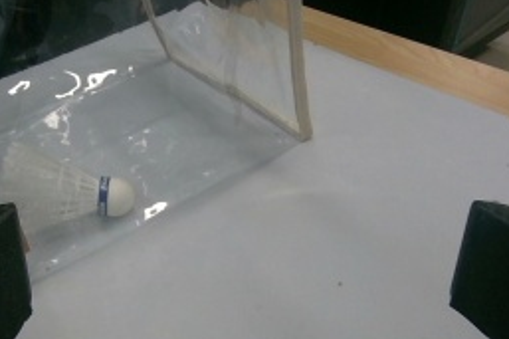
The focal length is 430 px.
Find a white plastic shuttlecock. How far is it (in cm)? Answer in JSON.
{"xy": [56, 193], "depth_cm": 27.5}
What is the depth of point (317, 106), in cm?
36.1
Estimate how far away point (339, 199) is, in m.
0.285
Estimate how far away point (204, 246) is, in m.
0.272
